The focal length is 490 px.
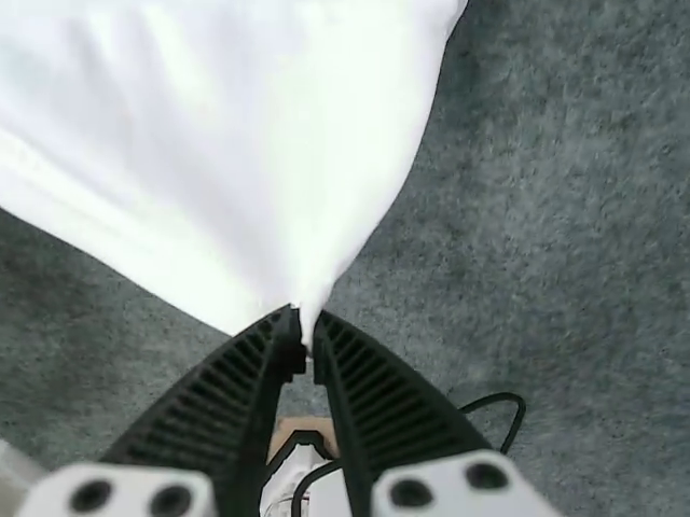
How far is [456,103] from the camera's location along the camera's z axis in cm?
18.6

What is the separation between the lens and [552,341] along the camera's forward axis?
0.238 metres

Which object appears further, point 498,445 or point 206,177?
point 498,445

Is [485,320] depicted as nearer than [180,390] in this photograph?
No

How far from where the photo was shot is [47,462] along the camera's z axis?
29.6cm

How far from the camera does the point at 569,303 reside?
0.228 m

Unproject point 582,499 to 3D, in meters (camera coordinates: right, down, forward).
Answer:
(0.146, 0.148, 0.294)

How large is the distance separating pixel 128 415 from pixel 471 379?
0.616ft

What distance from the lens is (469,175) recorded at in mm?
200

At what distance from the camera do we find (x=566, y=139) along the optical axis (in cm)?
19.2

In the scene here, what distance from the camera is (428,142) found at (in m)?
0.194

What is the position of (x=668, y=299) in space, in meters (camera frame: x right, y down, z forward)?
(0.152, 0.022, 0.226)

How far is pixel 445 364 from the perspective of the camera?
24.7 cm

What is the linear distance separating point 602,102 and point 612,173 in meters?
0.030

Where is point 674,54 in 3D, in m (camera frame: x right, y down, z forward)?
(0.120, -0.071, 0.175)

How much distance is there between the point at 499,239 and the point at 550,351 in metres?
0.070

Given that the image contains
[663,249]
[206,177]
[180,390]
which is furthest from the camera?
[663,249]

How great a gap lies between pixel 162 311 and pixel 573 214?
0.631 ft

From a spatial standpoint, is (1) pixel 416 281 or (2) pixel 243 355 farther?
(1) pixel 416 281

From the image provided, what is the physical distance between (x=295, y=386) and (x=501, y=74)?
17.7cm

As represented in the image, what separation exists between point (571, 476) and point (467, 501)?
0.854 ft

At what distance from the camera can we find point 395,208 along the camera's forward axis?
0.682 ft

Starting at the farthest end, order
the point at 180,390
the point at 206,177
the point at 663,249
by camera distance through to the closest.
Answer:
the point at 663,249
the point at 206,177
the point at 180,390
